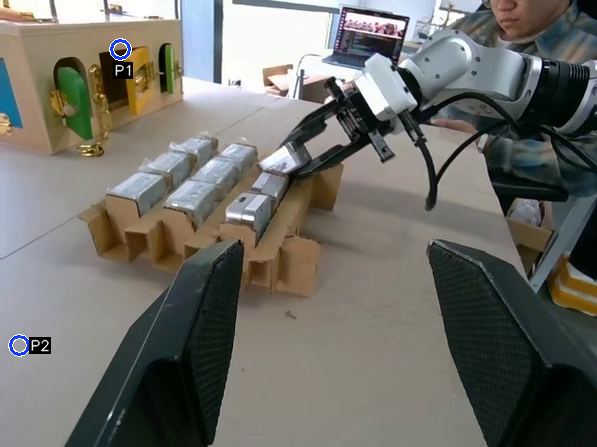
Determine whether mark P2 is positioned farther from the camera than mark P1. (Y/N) N.
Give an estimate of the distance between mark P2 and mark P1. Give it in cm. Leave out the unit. 40.9
